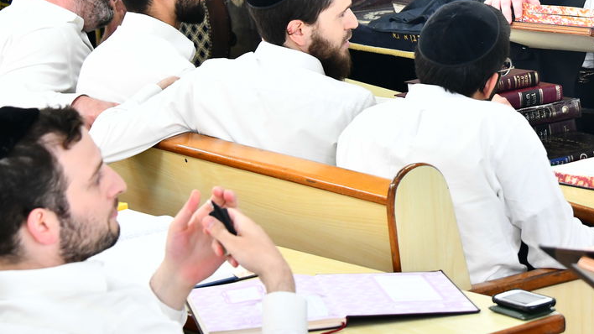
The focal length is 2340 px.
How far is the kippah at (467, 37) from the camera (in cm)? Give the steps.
Edge pixels: (419, 35), (507, 35)
Real span ≈ 16.2 cm
Apparent span = 507 − 419 = 88 px
Depth = focal length × real span / apparent span = 2340 × 16.2 / 88 = 430.8 cm
